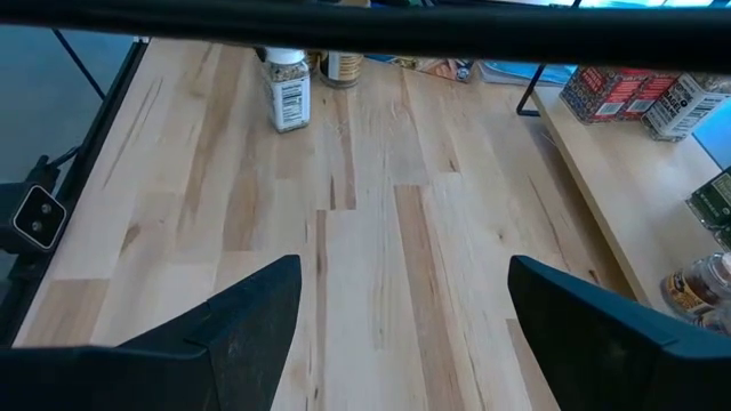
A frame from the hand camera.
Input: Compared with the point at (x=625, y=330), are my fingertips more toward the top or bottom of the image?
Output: The fingertips are nearer the top of the image than the point at (x=625, y=330).
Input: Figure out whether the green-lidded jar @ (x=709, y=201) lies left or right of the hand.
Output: Pretty sure it's right.
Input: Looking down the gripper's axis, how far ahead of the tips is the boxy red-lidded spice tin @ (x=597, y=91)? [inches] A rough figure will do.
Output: Something like 14 inches.
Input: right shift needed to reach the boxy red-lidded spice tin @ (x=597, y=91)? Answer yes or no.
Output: Yes
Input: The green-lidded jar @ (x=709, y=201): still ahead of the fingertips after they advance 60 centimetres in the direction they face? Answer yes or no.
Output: No
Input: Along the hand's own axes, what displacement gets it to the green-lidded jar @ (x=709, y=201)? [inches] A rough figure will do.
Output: Move the gripper 13 inches to the right, 3 inches down and 10 inches forward.
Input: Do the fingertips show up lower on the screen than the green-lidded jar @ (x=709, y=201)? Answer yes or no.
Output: Yes.
